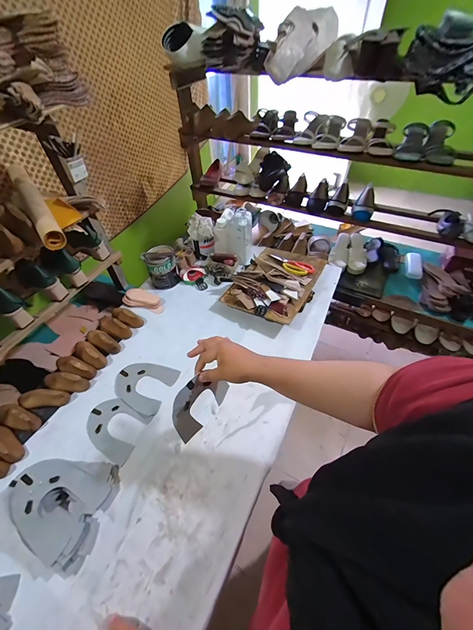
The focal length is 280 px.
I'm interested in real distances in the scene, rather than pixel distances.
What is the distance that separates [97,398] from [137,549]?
382 millimetres

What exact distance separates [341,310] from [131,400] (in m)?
1.125

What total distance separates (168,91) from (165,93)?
0.023 metres

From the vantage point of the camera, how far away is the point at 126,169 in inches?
55.57

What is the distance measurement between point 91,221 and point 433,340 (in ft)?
5.072

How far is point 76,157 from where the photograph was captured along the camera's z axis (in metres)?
0.847

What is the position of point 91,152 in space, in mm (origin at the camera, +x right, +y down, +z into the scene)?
(-634, -711, 1208)

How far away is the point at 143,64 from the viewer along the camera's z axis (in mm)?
1325

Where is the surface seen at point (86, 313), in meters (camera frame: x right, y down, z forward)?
(-0.653, -0.005, 1.202)

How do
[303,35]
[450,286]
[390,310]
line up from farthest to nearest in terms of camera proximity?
[390,310], [450,286], [303,35]

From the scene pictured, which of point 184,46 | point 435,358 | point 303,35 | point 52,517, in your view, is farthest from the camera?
point 184,46

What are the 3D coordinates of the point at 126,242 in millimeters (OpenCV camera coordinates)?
(-668, -442, 1683)

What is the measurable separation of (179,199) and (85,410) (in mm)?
1562

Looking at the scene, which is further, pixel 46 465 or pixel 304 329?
pixel 304 329

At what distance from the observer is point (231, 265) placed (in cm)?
111.1

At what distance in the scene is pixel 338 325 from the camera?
5.363ft

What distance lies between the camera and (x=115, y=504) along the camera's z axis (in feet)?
2.021

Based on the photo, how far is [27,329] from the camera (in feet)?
2.824

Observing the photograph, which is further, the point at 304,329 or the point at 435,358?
the point at 304,329

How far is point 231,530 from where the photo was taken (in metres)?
0.577

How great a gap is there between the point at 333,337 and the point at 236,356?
1.355 m

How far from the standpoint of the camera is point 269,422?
2.328ft

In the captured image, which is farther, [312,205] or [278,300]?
[312,205]
